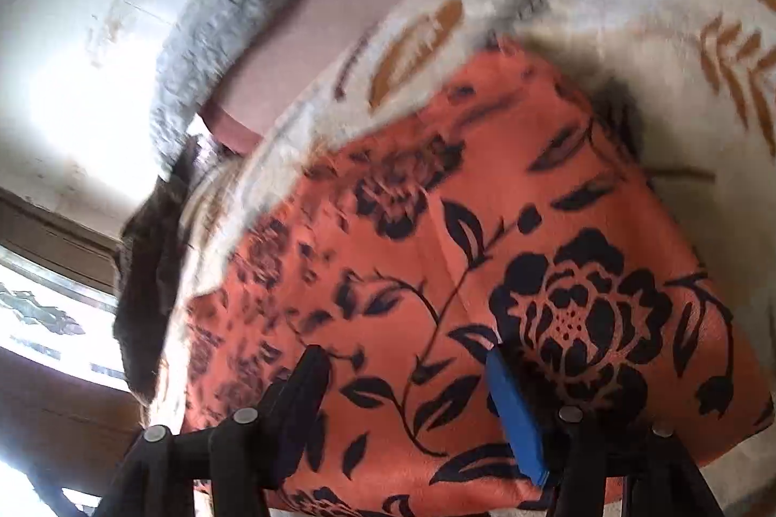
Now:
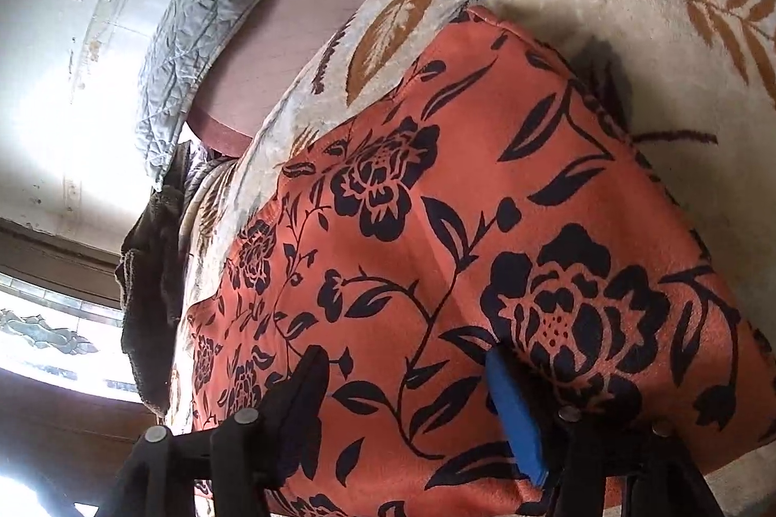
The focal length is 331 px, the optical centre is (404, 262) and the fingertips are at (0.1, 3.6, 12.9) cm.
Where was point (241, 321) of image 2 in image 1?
[248, 315]
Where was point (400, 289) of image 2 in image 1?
[410, 288]
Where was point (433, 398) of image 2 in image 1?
[436, 394]
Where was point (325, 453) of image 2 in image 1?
[331, 446]
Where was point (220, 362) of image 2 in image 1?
[220, 355]
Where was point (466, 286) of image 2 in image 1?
[476, 285]
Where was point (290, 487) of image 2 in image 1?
[294, 480]
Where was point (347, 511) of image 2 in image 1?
[350, 504]
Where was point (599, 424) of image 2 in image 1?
[604, 421]
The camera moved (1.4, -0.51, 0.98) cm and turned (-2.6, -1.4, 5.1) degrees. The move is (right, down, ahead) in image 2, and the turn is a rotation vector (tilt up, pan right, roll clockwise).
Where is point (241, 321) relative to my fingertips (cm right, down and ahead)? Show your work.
Same point in image 1: (248, 315)
Lens distortion: too large to triangulate
Estimated depth ≈ 27.1 cm
Right of the camera ≈ -14.8 cm
Down from the camera ≈ 5.3 cm
Offset = (right, down, depth) − fingertips = (-14.8, 5.3, 27.1) − (0.1, 3.6, 12.9) = (-14.9, 1.7, 14.2) cm
If I closed now, would that point be between the fingertips? no
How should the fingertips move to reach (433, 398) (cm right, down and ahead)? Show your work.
Same point in image 1: (436, 394)
Lens distortion: small
Corrected for the turn = (436, 394) rotated by (2.6, 1.4, -5.1) degrees = (454, 374)
Disparity in y = 374 − 398 = -24 px
Pixels from centre = 374 − 262 = 112 px
Depth = (focal length × move down − pixels from centre × move ahead) ÷ disparity = (331 × (-0.51) − 112 × 0.98) ÷ (-24) = (-168.81 − 109.76) ÷ (-24) = -278.57 ÷ (-24) = 11.6 cm
Right of the camera ≈ 1.1 cm
Down from the camera ≈ 5.0 cm
Offset = (right, down, depth) − fingertips = (1.1, 5.0, 11.6) − (0.1, 3.6, 12.9) = (1.0, 1.4, -1.3) cm
If I closed now, would that point be between the fingertips? maybe
